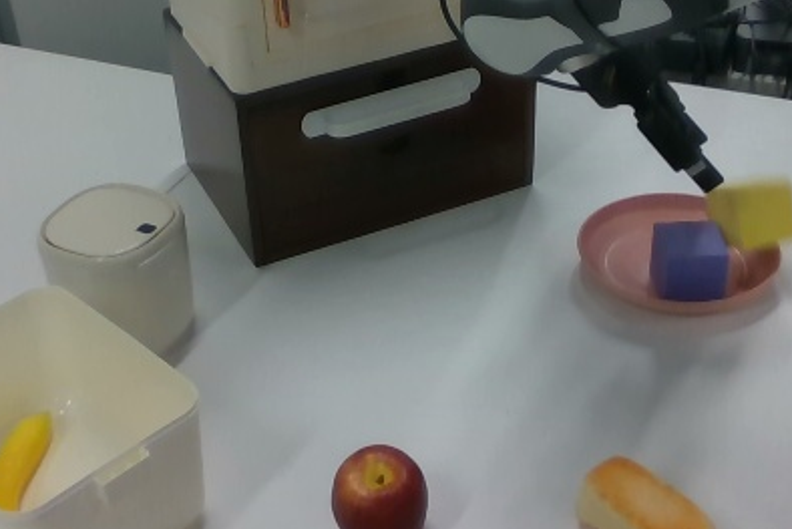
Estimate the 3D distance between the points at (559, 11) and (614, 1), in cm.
5.2
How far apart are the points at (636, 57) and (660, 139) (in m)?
0.08
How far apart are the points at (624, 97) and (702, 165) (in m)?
0.10
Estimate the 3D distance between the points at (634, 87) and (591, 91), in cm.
4.0
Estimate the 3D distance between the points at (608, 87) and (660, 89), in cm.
7.0
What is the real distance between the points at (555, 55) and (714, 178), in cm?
25.9
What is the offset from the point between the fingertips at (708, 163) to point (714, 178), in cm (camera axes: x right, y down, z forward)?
-1.3, 1.4, -5.5
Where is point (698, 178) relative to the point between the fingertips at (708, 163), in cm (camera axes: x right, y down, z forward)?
-2.7, 1.4, -5.3
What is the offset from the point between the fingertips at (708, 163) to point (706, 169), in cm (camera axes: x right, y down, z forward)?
-2.1, 0.7, -5.8
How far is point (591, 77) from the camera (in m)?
1.12
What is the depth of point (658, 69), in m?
1.11
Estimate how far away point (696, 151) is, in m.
1.09
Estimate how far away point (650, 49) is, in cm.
111.5
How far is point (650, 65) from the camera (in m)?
1.11
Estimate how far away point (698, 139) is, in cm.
121.2
